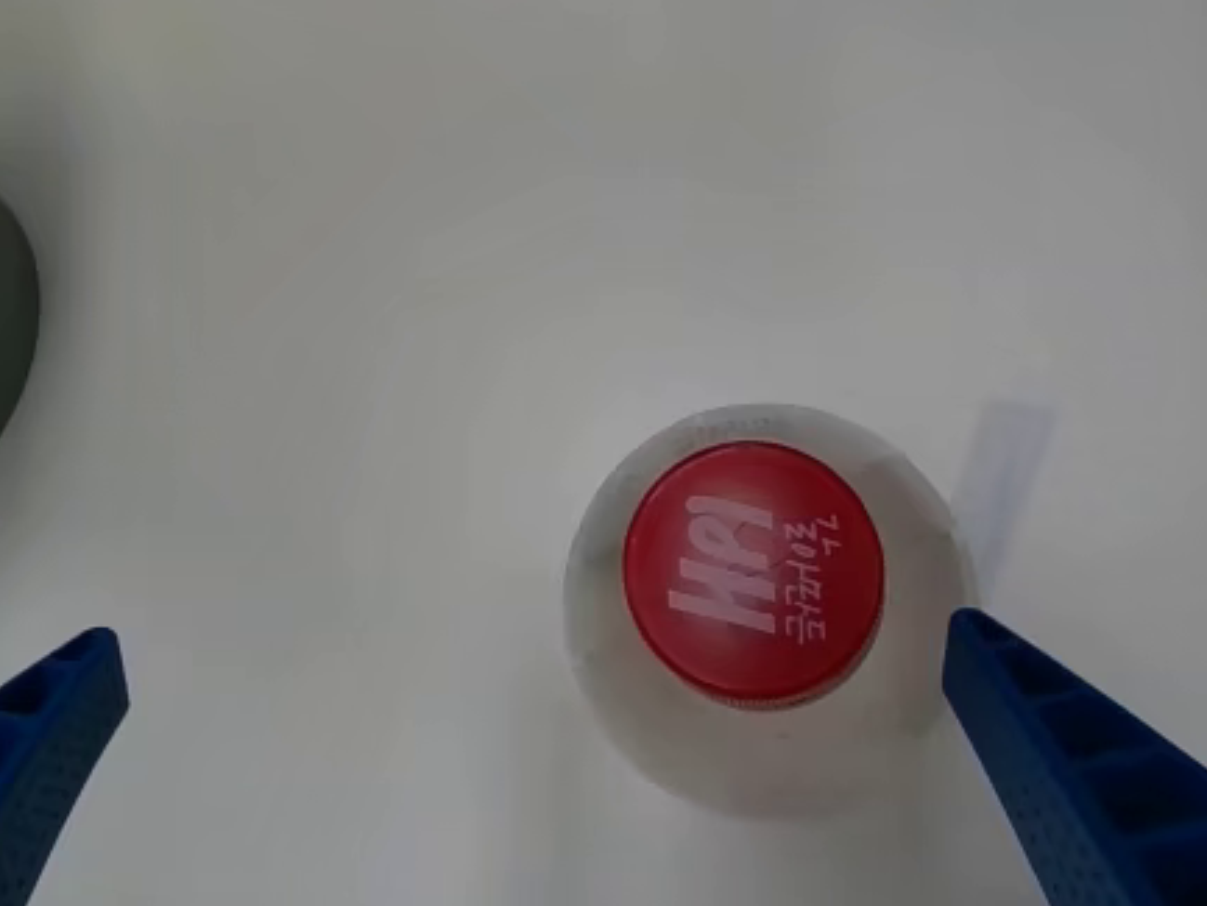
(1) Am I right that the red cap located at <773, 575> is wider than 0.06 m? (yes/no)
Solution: No.
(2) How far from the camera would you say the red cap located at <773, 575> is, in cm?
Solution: 12.5
